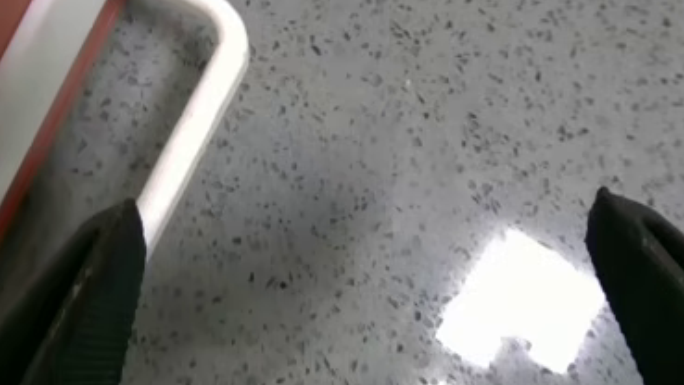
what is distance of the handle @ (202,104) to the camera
approximately 175 mm
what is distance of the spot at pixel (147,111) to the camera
approximately 216 mm
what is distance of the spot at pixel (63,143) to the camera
approximately 212 mm
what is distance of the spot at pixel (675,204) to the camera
approximately 235 mm
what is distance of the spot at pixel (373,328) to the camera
approximately 219 mm
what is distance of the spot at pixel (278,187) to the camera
approximately 219 mm
